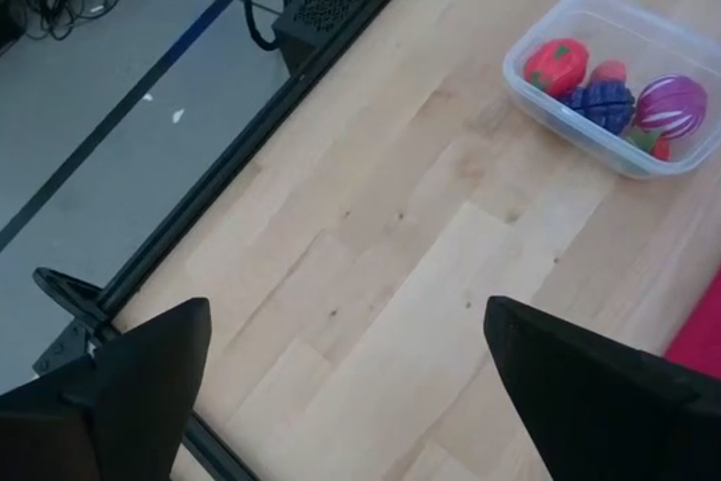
[request] If the gripper needs to retreat from the purple fruit @ 672,99, does it go left or right from the camera's viewpoint?
A. right B. left
[reply] B
[request] Which side of the image centre has room free of the red cloth @ 701,349, left or right?
A. left B. right
[reply] A
